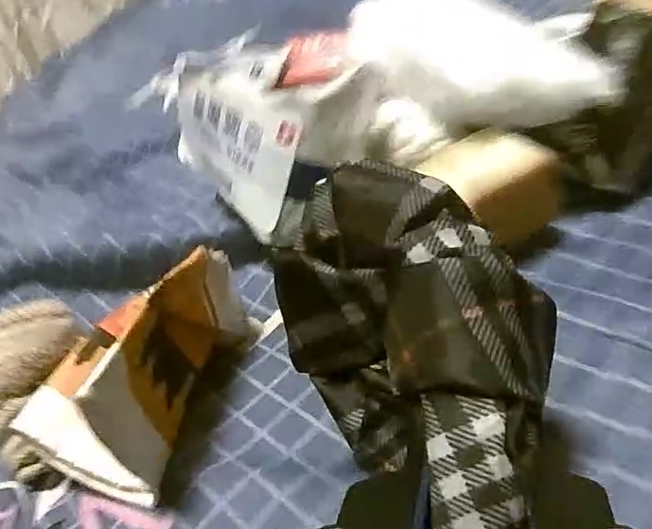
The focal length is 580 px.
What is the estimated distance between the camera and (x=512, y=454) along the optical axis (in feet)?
0.290

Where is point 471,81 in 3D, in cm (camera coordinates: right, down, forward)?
(4.4, -5.8, 17.3)

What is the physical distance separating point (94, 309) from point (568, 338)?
0.197 m

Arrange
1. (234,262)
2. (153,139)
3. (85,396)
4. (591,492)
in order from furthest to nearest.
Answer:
(153,139) → (234,262) → (85,396) → (591,492)

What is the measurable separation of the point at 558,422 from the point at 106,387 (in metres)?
0.127

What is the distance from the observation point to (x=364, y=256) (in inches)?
4.60

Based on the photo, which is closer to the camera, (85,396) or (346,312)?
(346,312)

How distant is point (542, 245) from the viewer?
181 mm

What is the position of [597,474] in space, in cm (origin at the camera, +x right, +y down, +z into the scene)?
(6.3, 5.1, 12.2)

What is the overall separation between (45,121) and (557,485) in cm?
64.3

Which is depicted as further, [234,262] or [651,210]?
[234,262]

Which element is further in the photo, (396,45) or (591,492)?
(396,45)

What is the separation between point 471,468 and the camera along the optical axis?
0.087 meters

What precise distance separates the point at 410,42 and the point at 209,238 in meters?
0.122

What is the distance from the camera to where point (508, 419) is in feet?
0.301

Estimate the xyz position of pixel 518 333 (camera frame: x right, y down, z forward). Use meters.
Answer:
(0.034, 0.012, 0.099)

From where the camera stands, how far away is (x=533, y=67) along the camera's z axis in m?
0.170

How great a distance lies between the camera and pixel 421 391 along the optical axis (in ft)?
0.320

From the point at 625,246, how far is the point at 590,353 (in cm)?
4.3

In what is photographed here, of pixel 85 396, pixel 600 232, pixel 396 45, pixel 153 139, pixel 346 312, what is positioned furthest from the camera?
pixel 153 139

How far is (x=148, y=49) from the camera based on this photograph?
62.4cm

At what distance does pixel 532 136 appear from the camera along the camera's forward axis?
17.7 cm

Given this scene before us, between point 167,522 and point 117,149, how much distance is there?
11.85 inches
